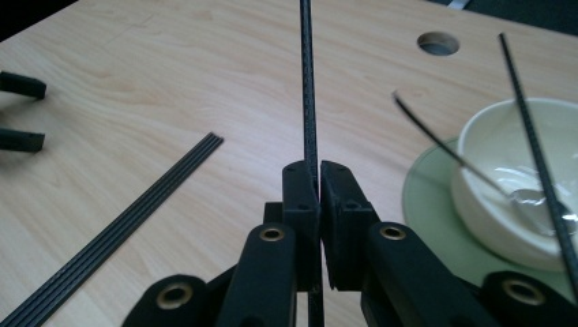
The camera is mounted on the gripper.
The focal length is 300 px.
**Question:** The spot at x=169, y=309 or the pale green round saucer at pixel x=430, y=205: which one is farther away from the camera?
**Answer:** pale green round saucer at pixel x=430, y=205

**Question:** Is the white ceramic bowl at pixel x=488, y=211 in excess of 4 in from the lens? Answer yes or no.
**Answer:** yes

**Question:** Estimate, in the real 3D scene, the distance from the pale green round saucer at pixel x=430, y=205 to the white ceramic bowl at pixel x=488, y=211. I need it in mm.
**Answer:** 75

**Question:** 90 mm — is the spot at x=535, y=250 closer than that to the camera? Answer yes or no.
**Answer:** no

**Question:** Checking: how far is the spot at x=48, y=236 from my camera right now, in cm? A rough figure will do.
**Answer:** 26

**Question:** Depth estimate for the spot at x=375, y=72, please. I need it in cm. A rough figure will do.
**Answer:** 34

